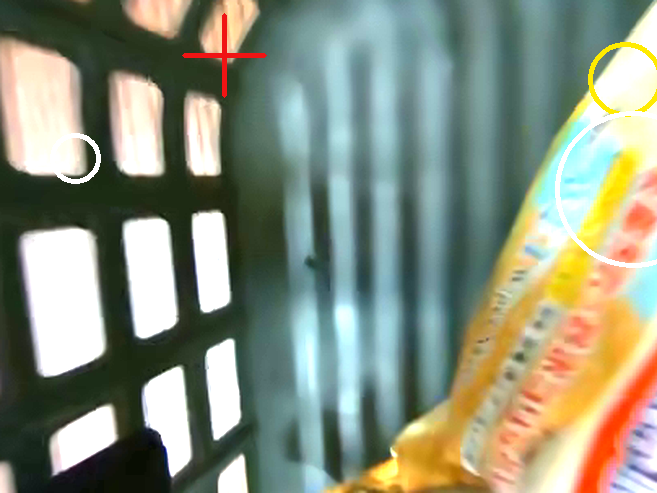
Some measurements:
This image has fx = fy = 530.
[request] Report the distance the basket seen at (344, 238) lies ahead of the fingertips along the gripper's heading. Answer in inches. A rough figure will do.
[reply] Approximately 3 inches.
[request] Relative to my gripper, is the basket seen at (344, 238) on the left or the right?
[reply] Left, judging by the image.
